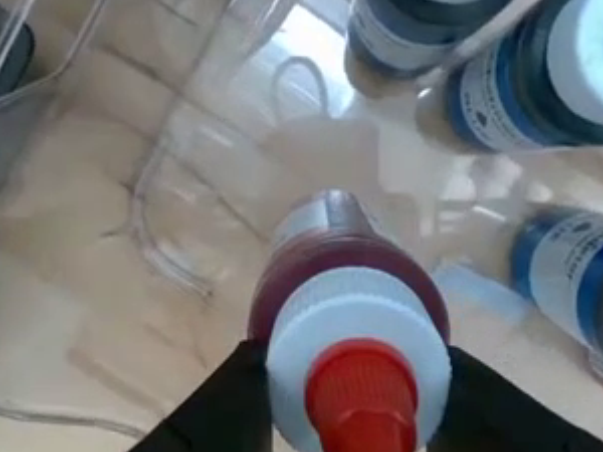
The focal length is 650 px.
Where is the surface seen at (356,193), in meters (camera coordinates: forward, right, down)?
(0.217, 0.018, -0.010)

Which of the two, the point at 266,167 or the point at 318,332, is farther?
the point at 266,167

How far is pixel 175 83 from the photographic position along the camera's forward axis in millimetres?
215

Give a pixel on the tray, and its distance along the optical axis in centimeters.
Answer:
(228,167), 21.7 centimeters

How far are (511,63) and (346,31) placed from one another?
84 millimetres

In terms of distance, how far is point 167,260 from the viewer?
221 millimetres

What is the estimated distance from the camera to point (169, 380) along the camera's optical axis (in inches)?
8.87

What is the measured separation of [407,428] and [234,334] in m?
0.149

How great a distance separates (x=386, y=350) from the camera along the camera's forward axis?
0.291ft

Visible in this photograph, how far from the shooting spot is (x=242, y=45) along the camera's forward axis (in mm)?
213

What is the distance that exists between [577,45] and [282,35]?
0.115 m

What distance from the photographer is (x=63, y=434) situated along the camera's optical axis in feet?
0.750

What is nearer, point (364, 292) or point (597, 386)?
point (364, 292)

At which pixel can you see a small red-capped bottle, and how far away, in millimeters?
(352, 348), 89 millimeters

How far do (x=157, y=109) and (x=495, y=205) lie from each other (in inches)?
4.54

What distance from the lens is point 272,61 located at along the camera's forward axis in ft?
0.700

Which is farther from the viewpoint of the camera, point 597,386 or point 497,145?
point 597,386

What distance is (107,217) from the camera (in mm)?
220

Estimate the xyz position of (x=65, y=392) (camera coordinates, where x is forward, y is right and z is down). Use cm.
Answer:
(22.7, -8.4, 5.9)
